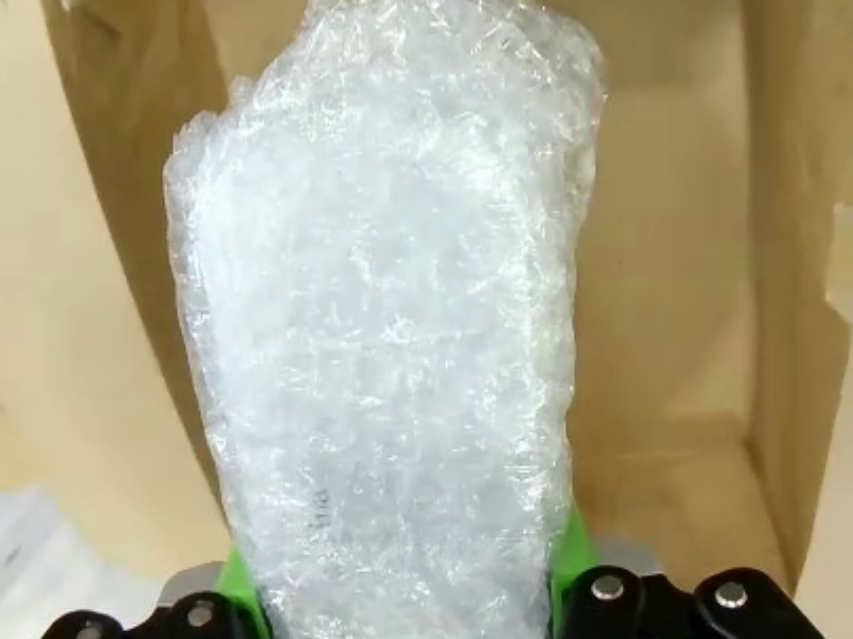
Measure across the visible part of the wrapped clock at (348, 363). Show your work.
Actual size ≈ 5.4 cm
Endpoints: (191, 361), (573, 368)
Apparent size = √((573 - 191)² + (368 - 361)²) = 382 px
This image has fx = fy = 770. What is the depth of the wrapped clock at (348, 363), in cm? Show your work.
Distance from the camera = focal length · actual size / apparent size = 770 · 5.4 / 382 = 10.9 cm
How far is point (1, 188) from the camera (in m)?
0.218
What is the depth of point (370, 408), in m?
0.104
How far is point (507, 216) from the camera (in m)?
0.097
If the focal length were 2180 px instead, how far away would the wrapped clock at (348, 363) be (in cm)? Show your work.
Distance from the camera = focal length · actual size / apparent size = 2180 · 5.4 / 382 = 30.8 cm
